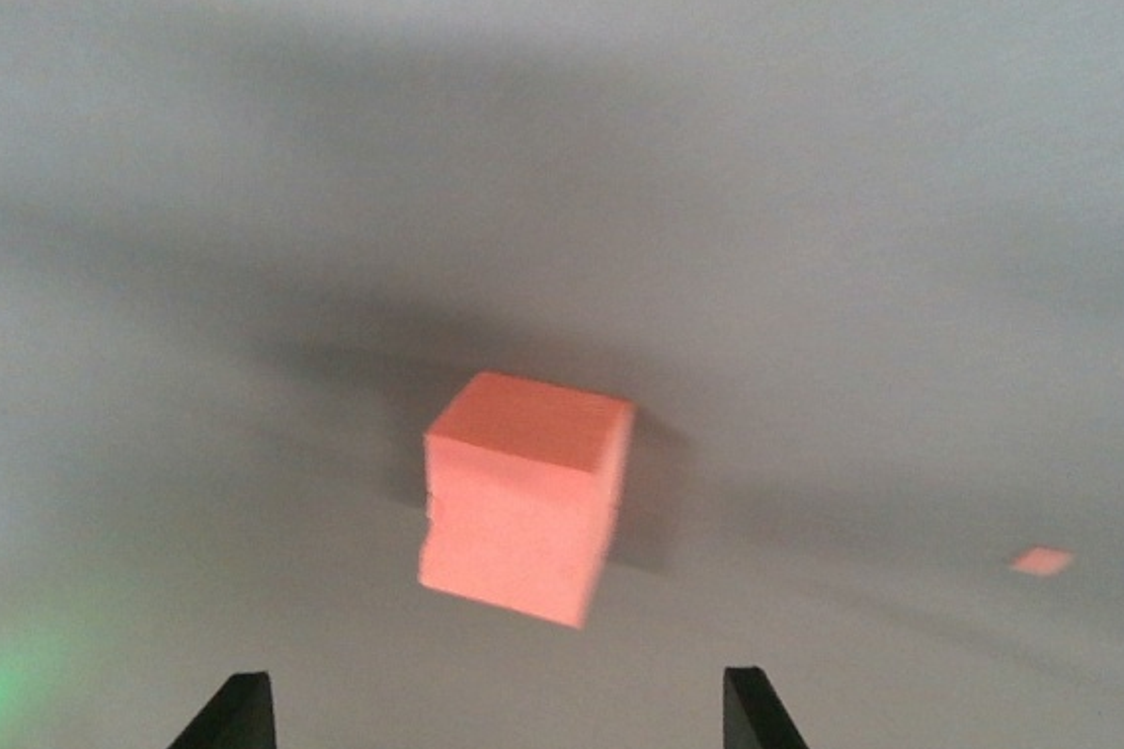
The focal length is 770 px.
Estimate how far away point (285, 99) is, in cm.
27.8
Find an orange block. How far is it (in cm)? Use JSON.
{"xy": [526, 457], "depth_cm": 24.6}
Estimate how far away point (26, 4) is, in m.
0.289
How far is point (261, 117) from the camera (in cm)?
28.3
